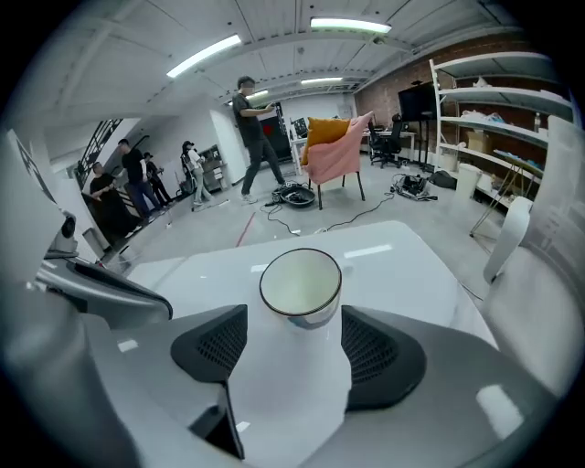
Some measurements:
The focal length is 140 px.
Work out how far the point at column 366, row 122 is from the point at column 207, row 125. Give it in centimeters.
About 401 centimeters apart.
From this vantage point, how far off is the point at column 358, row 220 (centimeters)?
It's roughly 107 centimeters from the lens.
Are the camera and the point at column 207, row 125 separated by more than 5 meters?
no
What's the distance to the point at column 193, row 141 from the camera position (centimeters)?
The depth is 291 centimeters.
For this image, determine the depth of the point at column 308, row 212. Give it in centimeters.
Looks like 137 centimeters.
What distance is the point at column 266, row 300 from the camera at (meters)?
0.12 meters.
